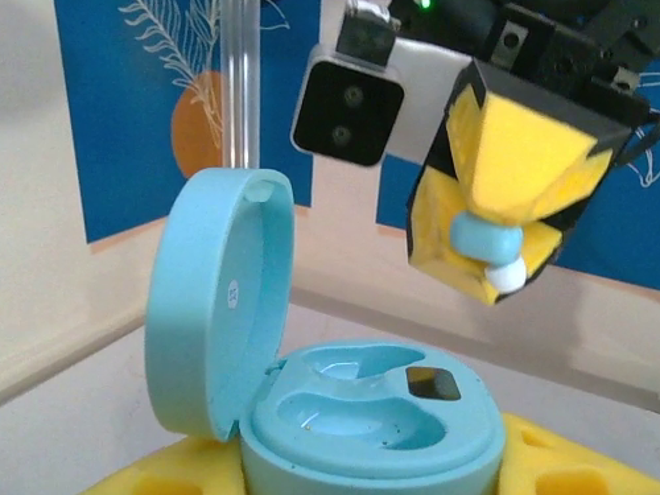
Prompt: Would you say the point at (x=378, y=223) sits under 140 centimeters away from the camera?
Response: Yes

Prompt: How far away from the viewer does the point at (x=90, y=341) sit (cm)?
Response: 67.3 centimeters

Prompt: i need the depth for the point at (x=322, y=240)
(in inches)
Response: 32.5 inches

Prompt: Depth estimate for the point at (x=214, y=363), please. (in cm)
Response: 7.4 centimeters

